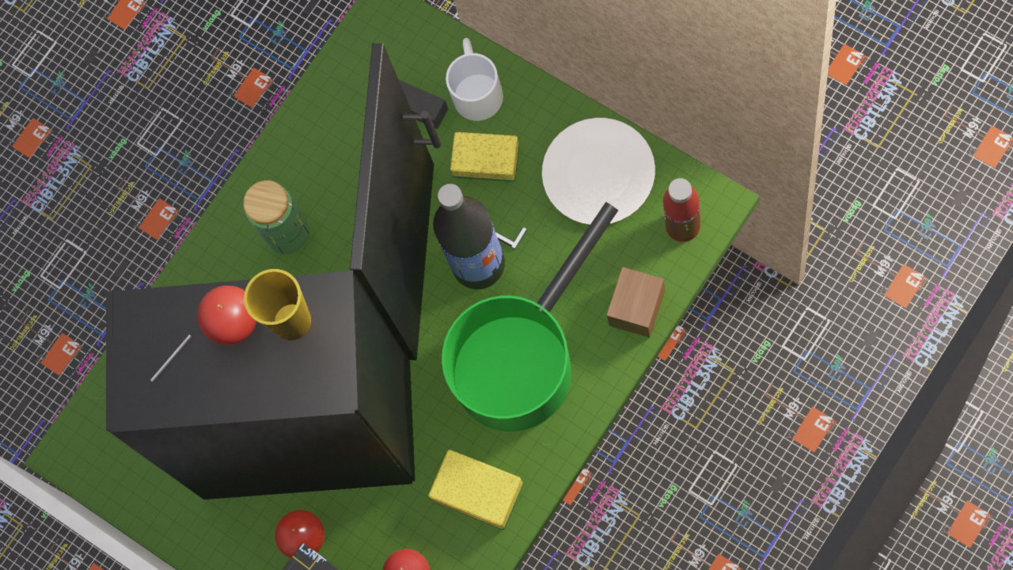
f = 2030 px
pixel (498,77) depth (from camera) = 2.88 m
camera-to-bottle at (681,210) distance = 2.73 m
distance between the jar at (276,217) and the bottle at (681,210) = 0.55 m
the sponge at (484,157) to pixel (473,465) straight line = 0.44 m
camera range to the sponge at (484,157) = 2.88 m
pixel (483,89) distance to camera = 2.94 m
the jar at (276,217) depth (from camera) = 2.77 m
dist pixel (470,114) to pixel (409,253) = 0.27 m
